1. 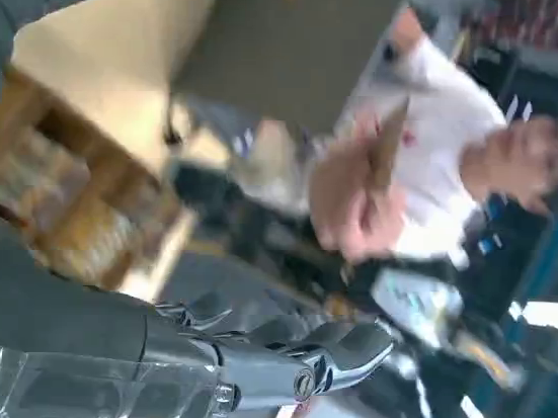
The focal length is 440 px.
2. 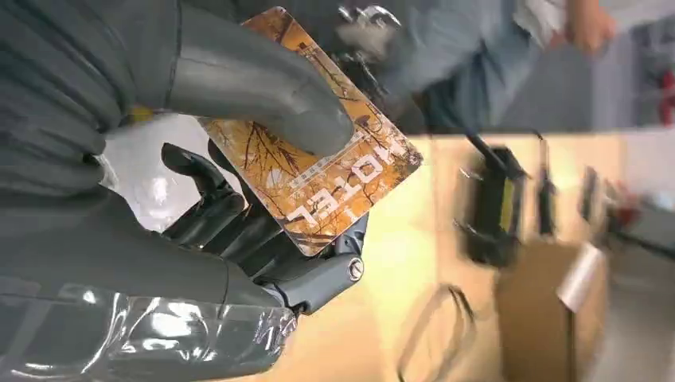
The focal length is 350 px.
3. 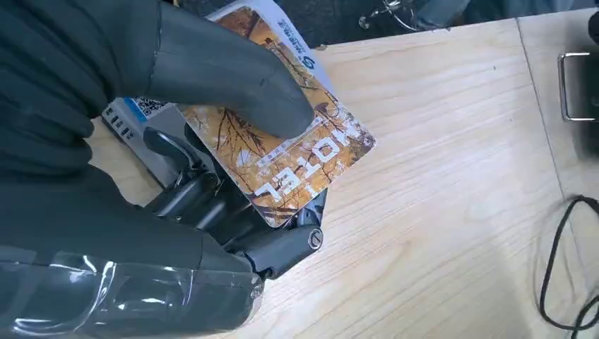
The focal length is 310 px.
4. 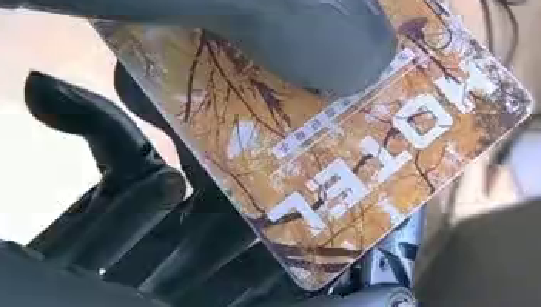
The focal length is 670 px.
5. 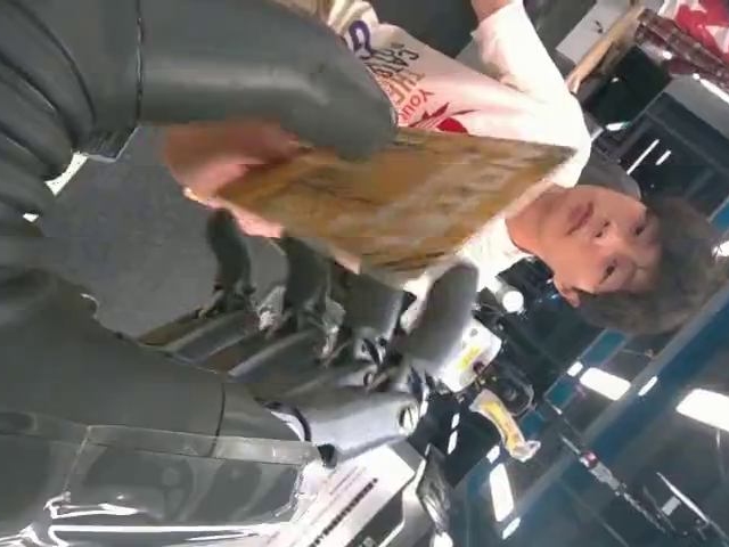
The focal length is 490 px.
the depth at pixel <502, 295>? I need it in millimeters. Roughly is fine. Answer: 1914 mm
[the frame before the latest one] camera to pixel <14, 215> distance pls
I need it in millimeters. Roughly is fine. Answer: 314 mm
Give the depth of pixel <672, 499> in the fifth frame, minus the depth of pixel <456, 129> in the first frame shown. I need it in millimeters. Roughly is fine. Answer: 725 mm
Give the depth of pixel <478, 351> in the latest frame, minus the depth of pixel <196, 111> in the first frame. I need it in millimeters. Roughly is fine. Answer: 1281 mm
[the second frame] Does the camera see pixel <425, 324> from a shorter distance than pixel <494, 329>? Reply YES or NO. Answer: YES
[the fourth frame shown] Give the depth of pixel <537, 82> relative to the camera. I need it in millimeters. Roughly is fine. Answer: 677 mm
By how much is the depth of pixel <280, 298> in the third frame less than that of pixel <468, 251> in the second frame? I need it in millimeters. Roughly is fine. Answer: 311 mm
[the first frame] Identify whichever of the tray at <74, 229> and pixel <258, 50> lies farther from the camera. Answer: pixel <258, 50>
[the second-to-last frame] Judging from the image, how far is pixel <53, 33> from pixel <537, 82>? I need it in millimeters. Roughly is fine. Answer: 520 mm
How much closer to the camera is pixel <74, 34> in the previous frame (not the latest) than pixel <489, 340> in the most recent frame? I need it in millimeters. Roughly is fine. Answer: 1539 mm
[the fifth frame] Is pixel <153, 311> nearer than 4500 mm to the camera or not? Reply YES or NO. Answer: YES
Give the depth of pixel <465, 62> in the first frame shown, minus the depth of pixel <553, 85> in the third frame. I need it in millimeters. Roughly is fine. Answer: 2673 mm
